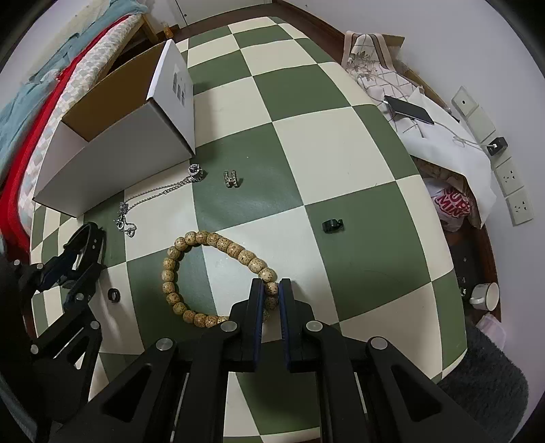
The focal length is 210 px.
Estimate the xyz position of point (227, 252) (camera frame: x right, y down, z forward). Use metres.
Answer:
(-0.028, 0.014, 0.135)

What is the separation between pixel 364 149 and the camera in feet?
0.471

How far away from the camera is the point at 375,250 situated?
12.7cm

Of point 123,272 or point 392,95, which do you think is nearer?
point 123,272

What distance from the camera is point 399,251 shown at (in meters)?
0.124

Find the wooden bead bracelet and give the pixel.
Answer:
(191, 239)

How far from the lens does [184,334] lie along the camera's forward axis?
0.128 meters

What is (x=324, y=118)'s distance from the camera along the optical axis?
15.4cm

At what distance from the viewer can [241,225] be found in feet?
0.462

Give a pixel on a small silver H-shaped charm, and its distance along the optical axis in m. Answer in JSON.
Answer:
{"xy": [232, 178], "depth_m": 0.145}

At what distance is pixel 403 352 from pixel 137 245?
0.219 m

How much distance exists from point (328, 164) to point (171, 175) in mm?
127

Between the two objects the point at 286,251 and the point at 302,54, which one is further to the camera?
the point at 302,54

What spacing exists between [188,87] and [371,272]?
0.232m

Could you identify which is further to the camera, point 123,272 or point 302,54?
point 302,54

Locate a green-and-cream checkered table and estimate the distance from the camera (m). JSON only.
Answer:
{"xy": [341, 143], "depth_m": 0.147}

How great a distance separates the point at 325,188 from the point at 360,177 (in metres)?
0.029

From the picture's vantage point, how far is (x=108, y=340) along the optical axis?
131 mm

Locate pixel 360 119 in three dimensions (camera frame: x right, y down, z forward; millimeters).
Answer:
(77, -97, 151)

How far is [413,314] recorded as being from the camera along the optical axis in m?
0.113
